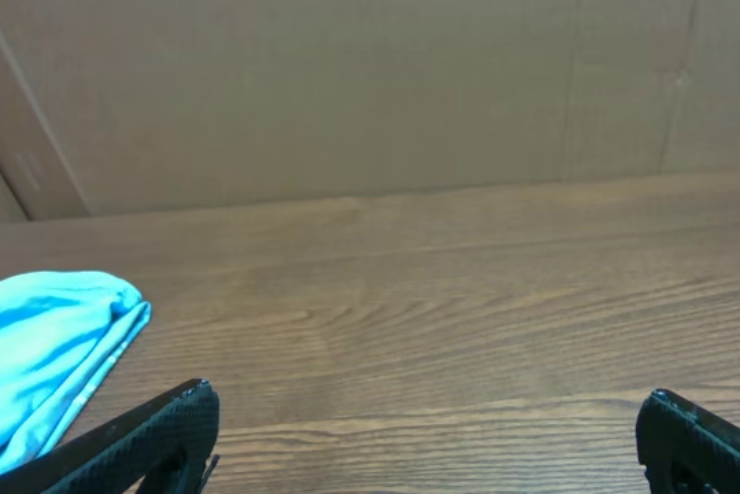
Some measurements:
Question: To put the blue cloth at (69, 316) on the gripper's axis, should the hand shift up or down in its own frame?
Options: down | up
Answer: down

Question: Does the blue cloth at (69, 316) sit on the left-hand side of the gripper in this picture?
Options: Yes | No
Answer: Yes

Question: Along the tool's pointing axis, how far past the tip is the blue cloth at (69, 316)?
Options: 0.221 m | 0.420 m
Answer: 0.221 m

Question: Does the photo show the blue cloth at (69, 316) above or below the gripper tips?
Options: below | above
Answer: above

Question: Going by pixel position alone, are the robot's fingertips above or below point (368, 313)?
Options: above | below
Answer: below

